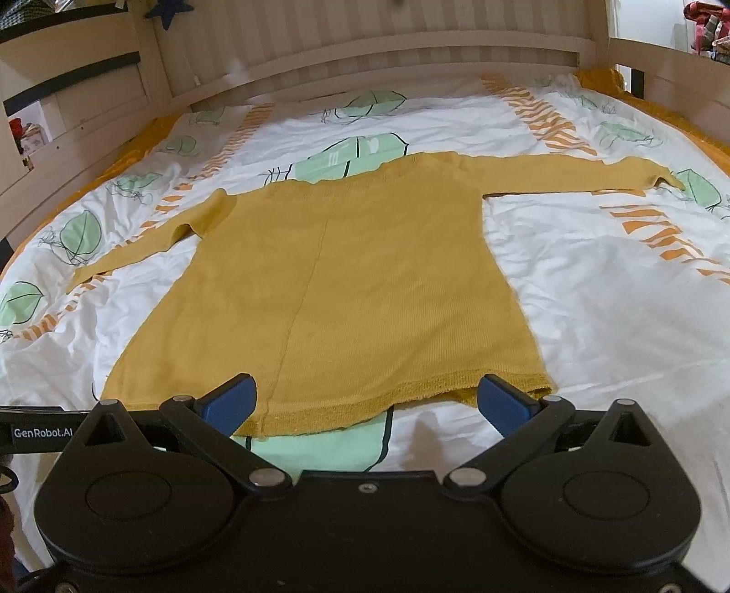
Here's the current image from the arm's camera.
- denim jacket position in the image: Denim jacket not found.
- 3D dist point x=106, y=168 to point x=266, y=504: 129.1 centimetres.
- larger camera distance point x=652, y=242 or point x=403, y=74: Point x=403, y=74.
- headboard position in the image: x=365, y=49
